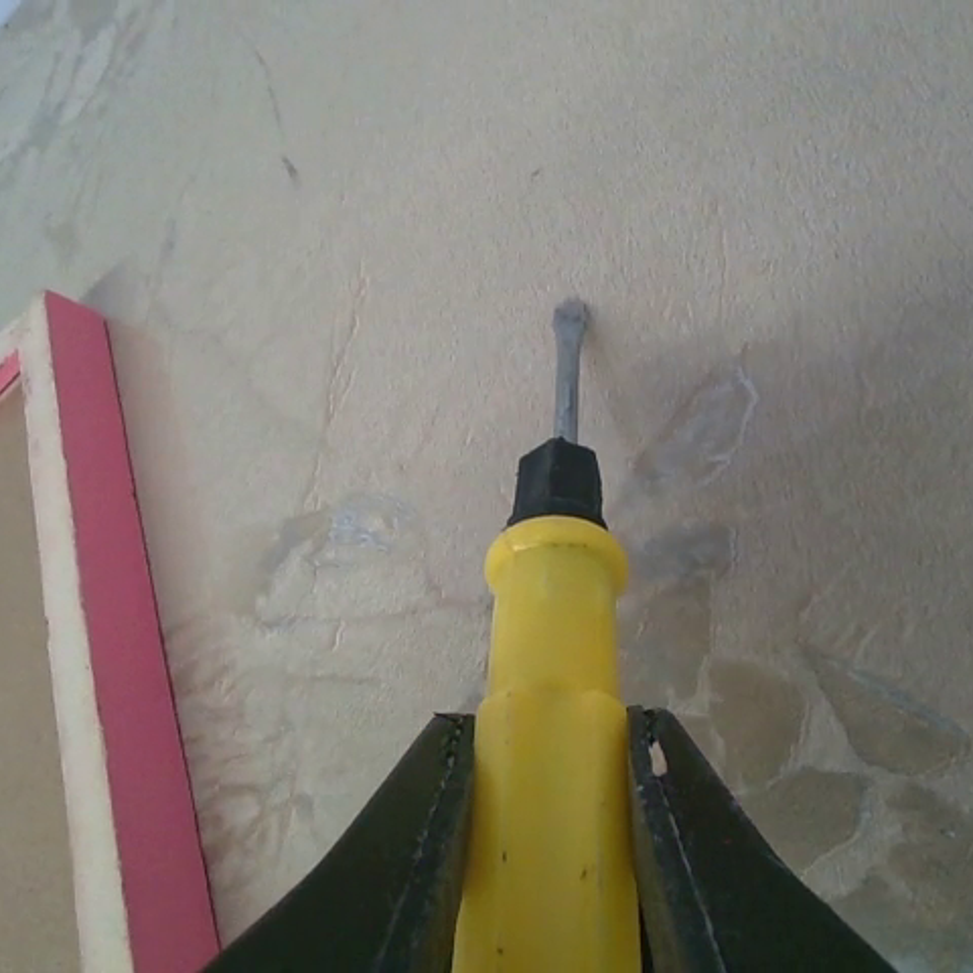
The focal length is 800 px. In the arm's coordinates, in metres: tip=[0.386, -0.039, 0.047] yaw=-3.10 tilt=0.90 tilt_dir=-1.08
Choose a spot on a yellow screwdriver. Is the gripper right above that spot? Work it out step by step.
Yellow screwdriver: pixel (544, 649)
Going straight down, the gripper lands at: (553, 758)
Gap right in the image: about 0.002 m
Gap up in the image: about 0.012 m
Image right, in the arm's axes = (cos(yaw), sin(yaw)) = (cos(-3.10), sin(-3.10)) = (-0.999, -0.042)
Image up, in the arm's axes = (-sin(yaw), cos(yaw)) = (0.042, -0.999)
Move = gap right * image right + gap up * image up = 0.002 * (-0.999, -0.042) + 0.012 * (0.042, -0.999) = (-0.001, -0.012) m
New position = tip + move = (0.386, -0.039) + (-0.001, -0.012) = (0.385, -0.051) m
Length of the move = sqrt((-0.001)^2 + (-0.012)^2) = 0.012 m
Lined up (within 0.02 m)? 0.012 < 0.02, so yes
